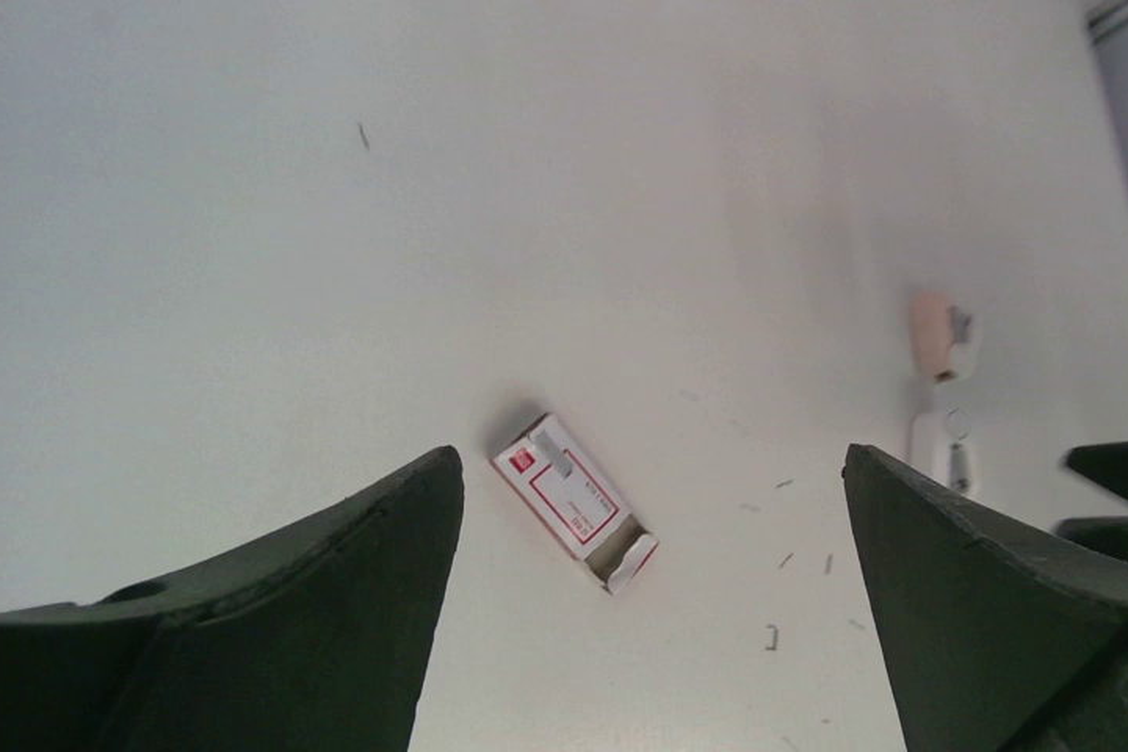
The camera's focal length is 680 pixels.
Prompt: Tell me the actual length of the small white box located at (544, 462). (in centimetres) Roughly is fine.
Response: around 10 cm

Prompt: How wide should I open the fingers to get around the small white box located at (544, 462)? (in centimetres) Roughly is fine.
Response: around 4 cm

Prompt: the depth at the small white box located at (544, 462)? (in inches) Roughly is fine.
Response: around 13 in

